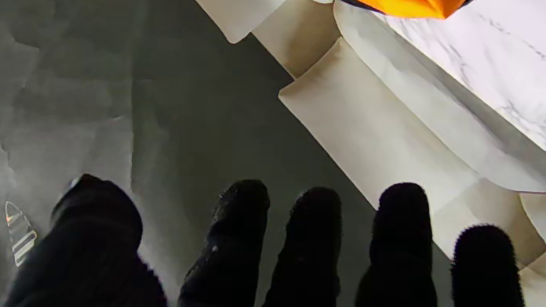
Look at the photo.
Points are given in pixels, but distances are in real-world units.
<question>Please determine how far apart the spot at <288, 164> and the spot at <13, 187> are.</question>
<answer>20.1 in</answer>
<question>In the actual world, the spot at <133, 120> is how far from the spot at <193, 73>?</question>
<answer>5.1 in</answer>
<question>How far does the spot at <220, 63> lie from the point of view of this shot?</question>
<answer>29.1 in</answer>
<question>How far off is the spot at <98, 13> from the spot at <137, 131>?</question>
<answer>10.1 in</answer>
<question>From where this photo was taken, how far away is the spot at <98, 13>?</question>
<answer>31.5 in</answer>
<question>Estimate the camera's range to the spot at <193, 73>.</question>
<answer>29.1 in</answer>
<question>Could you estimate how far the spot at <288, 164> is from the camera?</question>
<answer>27.0 in</answer>
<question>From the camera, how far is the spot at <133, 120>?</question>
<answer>28.9 in</answer>
